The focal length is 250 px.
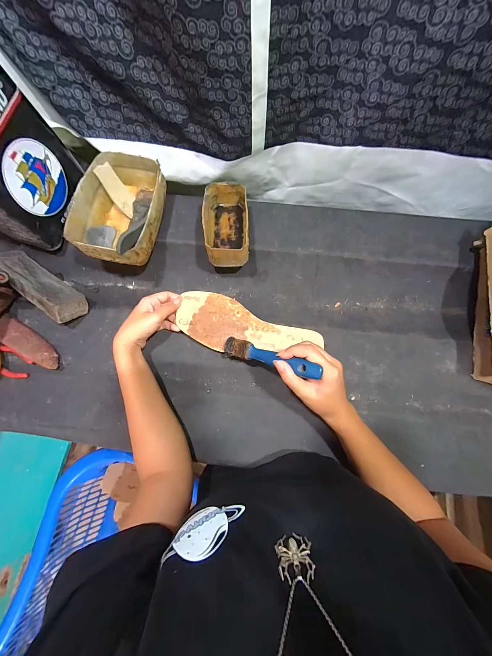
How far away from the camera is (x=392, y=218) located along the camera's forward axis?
455 mm

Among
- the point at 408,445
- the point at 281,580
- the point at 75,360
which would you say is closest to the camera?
the point at 281,580

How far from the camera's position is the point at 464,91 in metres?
0.43

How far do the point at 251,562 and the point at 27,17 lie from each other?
0.82 metres

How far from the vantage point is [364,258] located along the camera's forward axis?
448mm

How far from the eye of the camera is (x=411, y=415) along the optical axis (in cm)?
38.7

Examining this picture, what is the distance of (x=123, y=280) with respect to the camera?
0.48 m

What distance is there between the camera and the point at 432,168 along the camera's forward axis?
0.57m

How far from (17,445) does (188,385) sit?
555 millimetres

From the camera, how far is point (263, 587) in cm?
17.6

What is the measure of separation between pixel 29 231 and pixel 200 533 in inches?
19.61

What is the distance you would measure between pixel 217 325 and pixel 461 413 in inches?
16.10

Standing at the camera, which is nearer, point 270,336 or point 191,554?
point 191,554

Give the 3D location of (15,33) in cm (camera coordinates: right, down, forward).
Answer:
(-39.1, -49.9, 41.7)

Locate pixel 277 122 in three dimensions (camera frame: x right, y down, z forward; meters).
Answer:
(0.063, -0.415, 0.497)

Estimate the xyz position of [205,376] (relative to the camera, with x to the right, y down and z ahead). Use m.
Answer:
(-0.068, 0.081, 0.411)

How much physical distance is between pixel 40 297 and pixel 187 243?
0.25 meters

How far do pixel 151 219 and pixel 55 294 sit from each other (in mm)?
196

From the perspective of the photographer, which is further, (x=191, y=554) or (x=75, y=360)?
(x=75, y=360)

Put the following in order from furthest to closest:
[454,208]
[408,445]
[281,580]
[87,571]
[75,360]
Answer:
[454,208], [75,360], [408,445], [87,571], [281,580]

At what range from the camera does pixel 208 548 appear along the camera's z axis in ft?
0.64

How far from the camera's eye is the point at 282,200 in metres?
0.71

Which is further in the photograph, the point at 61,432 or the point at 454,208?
the point at 454,208
